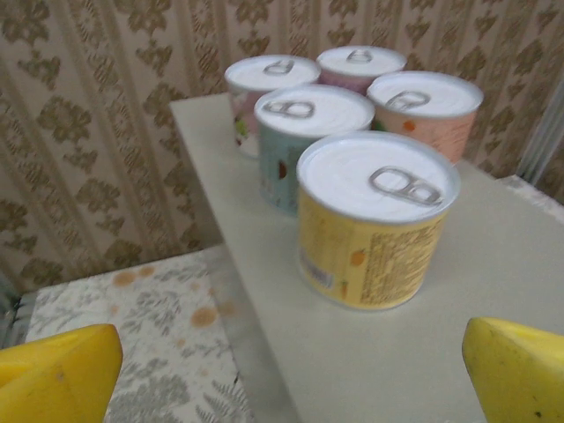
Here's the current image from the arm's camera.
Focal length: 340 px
need width of the yellow can at pixel 379,191
Use cm. 7 centimetres
how long is the yellow can at pixel 379,191 actually, not in the image
Use cm. 10 centimetres
what is distance of the pink can at pixel 351,68 to the camera
Use cm. 28 centimetres
The pink can at pixel 351,68 to the pink-labelled can at pixel 429,107, how far in cm? 9 centimetres
What depth does the camera see the yellow can at pixel 379,191 at in cm? 15 centimetres
What depth would a depth sensor at the camera report for the teal can at pixel 298,115 in cm? 22 centimetres
